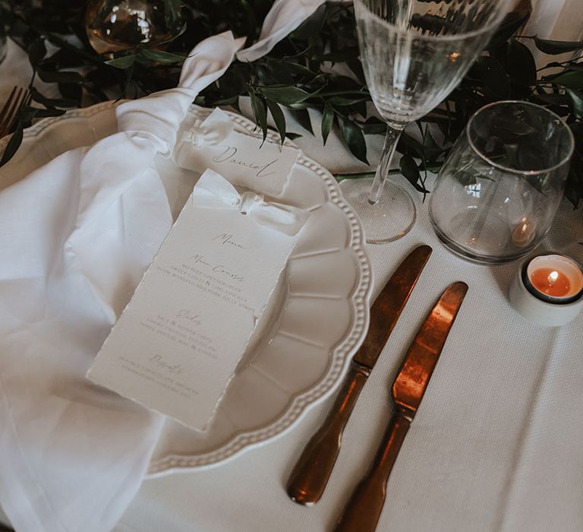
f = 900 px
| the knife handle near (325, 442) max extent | 3.9 inches |
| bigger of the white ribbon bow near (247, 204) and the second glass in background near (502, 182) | the second glass in background |
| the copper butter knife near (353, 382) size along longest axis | 7.8 inches |
